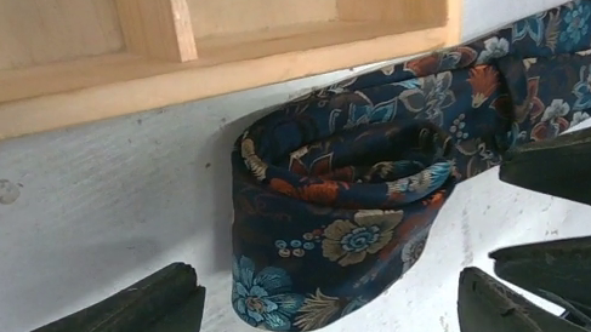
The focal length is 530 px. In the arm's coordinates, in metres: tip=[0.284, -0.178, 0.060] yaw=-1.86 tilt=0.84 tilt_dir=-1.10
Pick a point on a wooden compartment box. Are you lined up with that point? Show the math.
Wooden compartment box: pixel (23, 27)
Going straight down, the gripper lands at: (307, 264)
Offset right in the picture ≈ -0.056 m
Offset up in the picture ≈ 0.067 m
Picture right, in the arm's axes = (cos(yaw), sin(yaw)) = (cos(-1.86), sin(-1.86)) = (-0.285, -0.958)
Picture up, in the arm's axes = (-sin(yaw), cos(yaw)) = (0.958, -0.285)
Move = offset right * picture right + offset up * picture up = -0.056 * (-0.285, -0.958) + 0.067 * (0.958, -0.285) = (0.080, 0.035) m
Goal = tip + move = (0.284, -0.178) + (0.080, 0.035) = (0.364, -0.143) m
Length of the move = sqrt(0.080^2 + 0.035^2) = 0.087 m
Lined up (within 0.02 m)? 0.087 >= 0.02, so no
